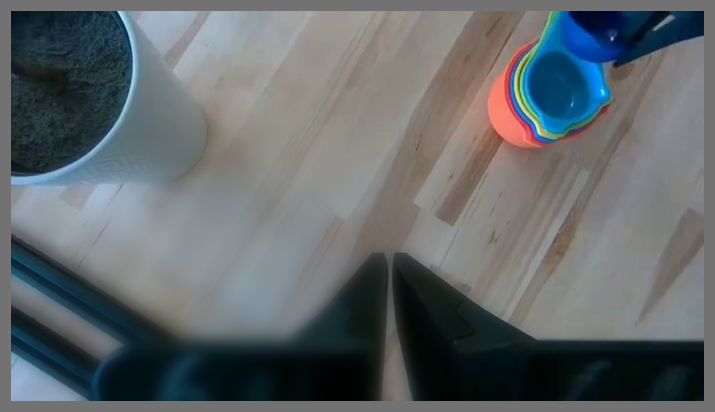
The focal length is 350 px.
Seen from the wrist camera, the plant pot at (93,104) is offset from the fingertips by 7 inches left.
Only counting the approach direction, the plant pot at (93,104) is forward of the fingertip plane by 5 inches.
